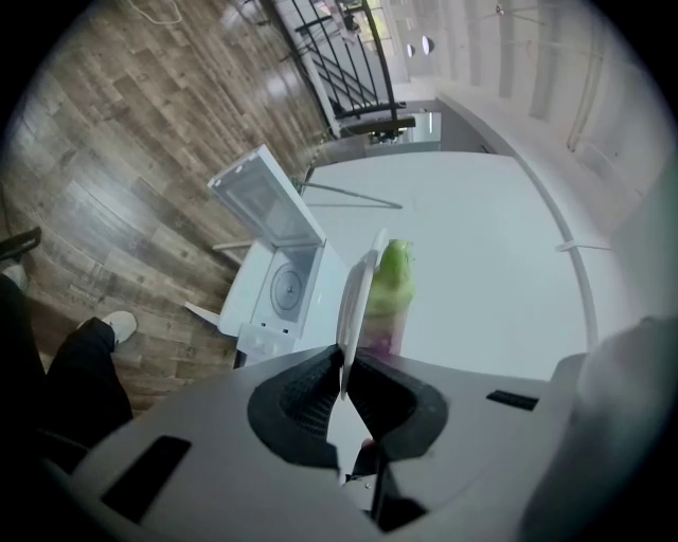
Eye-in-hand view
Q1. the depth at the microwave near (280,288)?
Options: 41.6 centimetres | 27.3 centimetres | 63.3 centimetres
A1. 63.3 centimetres

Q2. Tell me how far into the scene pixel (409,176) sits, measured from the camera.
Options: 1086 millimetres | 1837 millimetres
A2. 1086 millimetres

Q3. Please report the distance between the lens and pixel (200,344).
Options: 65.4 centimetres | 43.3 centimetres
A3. 65.4 centimetres

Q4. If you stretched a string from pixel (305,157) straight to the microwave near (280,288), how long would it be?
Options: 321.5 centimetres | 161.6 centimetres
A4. 161.6 centimetres

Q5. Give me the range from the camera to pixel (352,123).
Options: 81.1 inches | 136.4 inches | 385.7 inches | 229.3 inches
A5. 81.1 inches

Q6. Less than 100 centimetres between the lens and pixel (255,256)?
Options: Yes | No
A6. Yes

